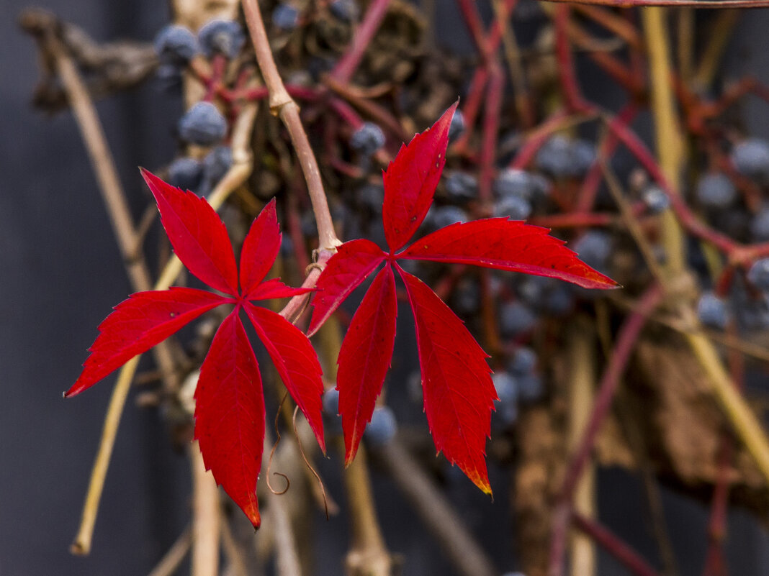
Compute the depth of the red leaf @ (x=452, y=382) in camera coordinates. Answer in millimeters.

249 mm.

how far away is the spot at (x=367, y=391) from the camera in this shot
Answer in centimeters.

24.3 cm.

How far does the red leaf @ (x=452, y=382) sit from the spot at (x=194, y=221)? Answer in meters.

0.078 m.

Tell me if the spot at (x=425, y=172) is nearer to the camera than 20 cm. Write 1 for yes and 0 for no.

0

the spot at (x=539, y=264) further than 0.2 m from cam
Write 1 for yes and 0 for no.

1

